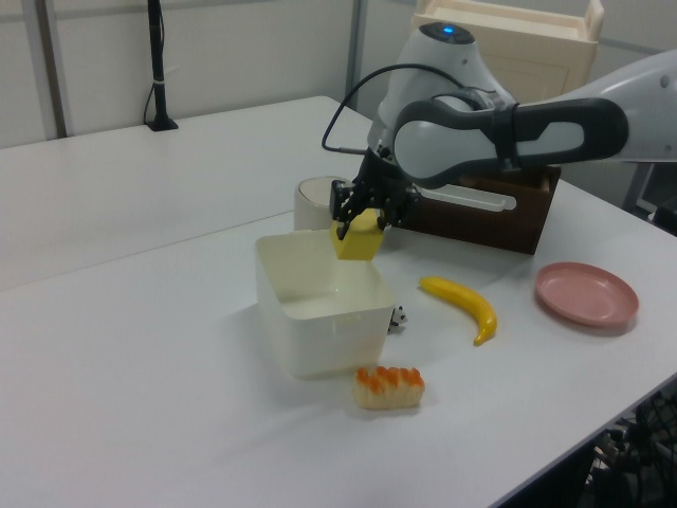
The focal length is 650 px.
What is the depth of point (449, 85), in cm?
78.4
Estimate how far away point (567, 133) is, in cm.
62.6
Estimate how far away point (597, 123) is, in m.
0.609
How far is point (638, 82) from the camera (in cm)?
60.4
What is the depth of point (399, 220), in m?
0.998
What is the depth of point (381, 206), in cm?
96.8
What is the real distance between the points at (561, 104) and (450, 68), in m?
0.183
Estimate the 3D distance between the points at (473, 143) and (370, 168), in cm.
23.9
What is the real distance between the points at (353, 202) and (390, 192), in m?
0.076
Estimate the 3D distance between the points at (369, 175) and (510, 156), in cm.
27.3
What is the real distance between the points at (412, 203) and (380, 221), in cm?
6.3
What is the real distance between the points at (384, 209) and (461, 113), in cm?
30.1
